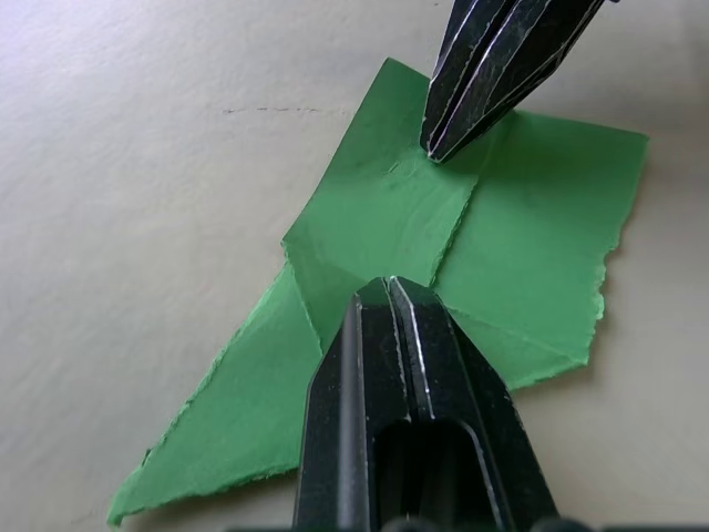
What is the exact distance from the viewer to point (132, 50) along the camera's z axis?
165mm

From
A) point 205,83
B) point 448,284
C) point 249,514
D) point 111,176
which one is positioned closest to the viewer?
point 249,514

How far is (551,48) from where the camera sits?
0.349 ft

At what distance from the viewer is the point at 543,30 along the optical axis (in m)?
0.10

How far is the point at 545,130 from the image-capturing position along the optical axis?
0.440ft

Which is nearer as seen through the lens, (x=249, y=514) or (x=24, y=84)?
(x=249, y=514)

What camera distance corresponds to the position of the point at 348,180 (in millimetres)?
128

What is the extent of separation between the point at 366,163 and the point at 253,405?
0.251 ft

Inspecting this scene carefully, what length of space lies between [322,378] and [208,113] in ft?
0.36

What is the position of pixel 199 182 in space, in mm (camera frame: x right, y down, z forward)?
(-45, -24, 128)

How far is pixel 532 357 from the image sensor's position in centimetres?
9.9

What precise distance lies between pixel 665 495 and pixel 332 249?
0.09 meters

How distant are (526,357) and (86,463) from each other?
0.312 feet

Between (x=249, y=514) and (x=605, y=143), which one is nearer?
(x=249, y=514)

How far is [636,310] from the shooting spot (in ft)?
0.34

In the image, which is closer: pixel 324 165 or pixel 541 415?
pixel 541 415

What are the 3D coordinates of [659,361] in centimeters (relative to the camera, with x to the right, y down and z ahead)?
(6.8, 2.2, 9.6)

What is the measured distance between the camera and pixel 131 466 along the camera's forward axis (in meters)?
0.08

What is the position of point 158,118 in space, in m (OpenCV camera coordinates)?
(-0.065, -0.048, 0.144)

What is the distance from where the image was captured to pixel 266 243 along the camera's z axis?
0.378 feet

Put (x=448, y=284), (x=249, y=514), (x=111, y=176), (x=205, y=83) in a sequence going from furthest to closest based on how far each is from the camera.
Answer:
(x=205, y=83)
(x=111, y=176)
(x=448, y=284)
(x=249, y=514)

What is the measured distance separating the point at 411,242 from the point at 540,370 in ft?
0.14

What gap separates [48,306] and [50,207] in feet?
0.11
